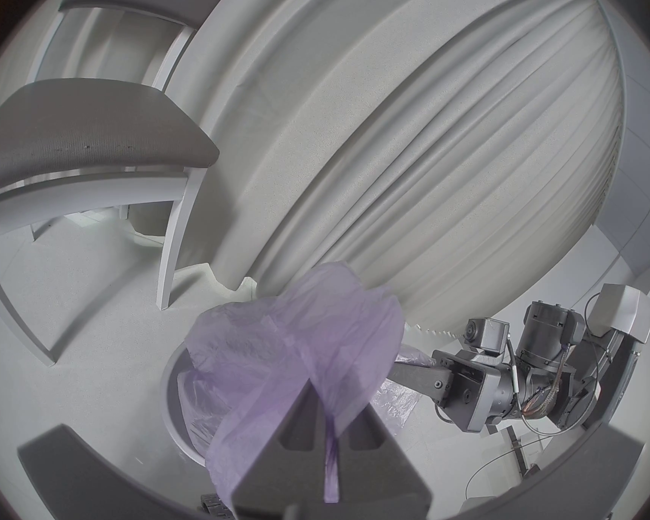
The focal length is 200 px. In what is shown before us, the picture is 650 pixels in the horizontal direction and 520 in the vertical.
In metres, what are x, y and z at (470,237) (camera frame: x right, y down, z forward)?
(0.638, -0.107, 0.741)

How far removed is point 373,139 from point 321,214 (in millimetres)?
226

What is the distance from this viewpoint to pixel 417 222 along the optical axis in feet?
2.191

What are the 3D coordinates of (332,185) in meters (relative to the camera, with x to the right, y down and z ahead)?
(0.019, -0.191, 0.492)

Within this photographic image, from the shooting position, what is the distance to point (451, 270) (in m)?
0.916

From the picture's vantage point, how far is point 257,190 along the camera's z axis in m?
0.472

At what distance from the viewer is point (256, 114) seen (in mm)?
332

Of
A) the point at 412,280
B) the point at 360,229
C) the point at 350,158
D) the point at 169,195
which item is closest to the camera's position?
the point at 169,195

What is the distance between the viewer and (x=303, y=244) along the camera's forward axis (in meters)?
0.544

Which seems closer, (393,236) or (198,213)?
(198,213)

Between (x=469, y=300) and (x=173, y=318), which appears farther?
(x=469, y=300)

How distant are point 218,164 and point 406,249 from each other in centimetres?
71.3

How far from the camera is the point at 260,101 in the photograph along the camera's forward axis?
0.311 m

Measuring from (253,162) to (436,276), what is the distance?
3.057 ft

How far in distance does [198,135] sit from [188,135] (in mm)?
16

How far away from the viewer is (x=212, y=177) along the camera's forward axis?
0.384 meters

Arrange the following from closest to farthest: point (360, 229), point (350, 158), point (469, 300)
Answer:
point (350, 158), point (360, 229), point (469, 300)

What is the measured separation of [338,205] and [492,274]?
1263 mm

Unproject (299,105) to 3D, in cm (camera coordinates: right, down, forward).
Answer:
(-5.7, -34.5, 37.5)

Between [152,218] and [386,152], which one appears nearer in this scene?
[386,152]

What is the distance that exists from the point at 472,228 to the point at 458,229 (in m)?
0.084

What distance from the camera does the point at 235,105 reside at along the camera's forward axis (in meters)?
0.285

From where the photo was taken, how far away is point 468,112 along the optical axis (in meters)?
0.352
